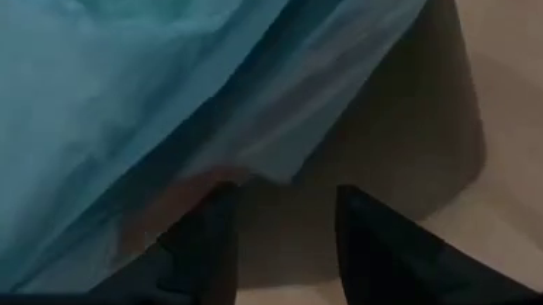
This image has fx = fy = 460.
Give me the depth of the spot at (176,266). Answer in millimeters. About 66 mm from the camera.
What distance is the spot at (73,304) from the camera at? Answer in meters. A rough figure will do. 0.04 m, roughly.
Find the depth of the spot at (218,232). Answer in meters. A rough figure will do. Maybe 0.08 m.
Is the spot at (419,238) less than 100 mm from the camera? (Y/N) Y
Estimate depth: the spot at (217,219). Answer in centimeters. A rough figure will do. It's 8 cm away.
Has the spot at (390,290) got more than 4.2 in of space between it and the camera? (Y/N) N
